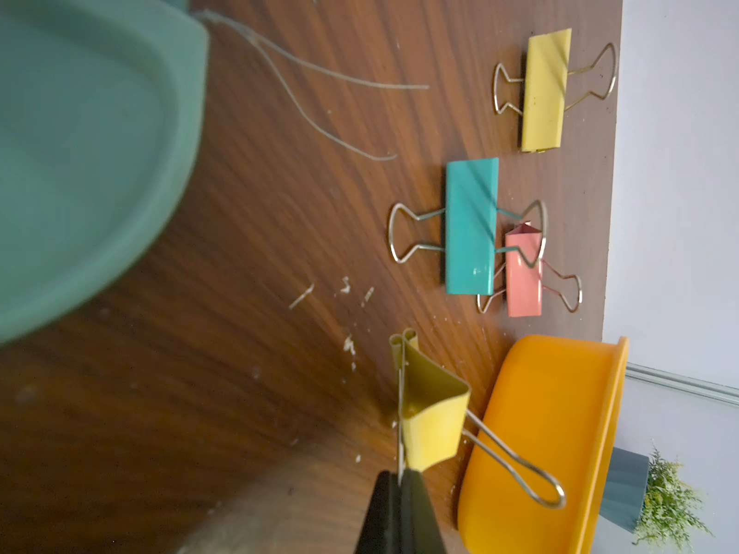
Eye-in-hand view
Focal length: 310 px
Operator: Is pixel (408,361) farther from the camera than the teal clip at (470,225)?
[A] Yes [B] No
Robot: B
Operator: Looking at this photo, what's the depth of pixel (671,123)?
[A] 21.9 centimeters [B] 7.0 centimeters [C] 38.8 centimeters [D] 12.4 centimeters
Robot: C
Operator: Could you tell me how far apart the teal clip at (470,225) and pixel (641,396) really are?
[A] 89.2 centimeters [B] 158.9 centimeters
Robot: A
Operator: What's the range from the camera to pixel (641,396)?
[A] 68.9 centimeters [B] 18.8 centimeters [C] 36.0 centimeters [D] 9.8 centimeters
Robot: A
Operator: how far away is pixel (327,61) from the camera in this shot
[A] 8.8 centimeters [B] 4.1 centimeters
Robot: A
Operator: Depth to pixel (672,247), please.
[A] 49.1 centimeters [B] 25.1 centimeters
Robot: A
